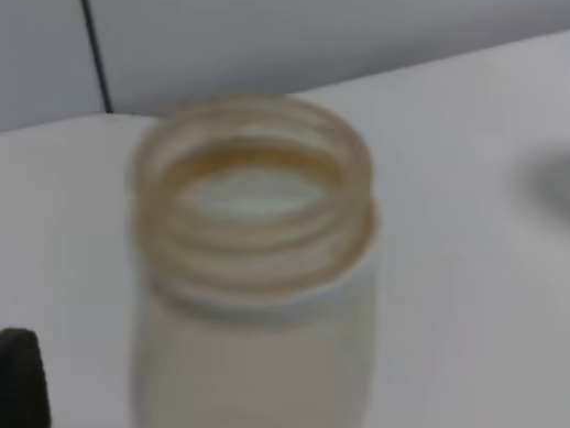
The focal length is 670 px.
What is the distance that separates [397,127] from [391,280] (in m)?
0.142

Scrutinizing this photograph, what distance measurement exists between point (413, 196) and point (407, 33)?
0.180 meters

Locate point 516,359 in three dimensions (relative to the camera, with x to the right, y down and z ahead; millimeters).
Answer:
(91, 57, 266)

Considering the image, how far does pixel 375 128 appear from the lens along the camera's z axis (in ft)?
1.363

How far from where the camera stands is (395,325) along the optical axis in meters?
0.280

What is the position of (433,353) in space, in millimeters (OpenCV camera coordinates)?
(59, 55, 266)

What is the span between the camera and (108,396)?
24.1 cm

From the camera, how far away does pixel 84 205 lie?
33.2 cm

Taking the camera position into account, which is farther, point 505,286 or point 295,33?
point 295,33

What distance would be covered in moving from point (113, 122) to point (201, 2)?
9.0 centimetres

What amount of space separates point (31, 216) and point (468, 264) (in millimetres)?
208

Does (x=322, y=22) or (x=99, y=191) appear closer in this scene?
(x=99, y=191)

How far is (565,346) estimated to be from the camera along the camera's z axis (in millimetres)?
274

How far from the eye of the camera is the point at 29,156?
0.363 metres

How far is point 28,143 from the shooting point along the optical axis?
14.67 inches

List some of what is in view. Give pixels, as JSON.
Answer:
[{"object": "bottle", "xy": [252, 239]}]

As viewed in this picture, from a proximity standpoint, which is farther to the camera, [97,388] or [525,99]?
[525,99]

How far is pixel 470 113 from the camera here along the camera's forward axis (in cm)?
43.6
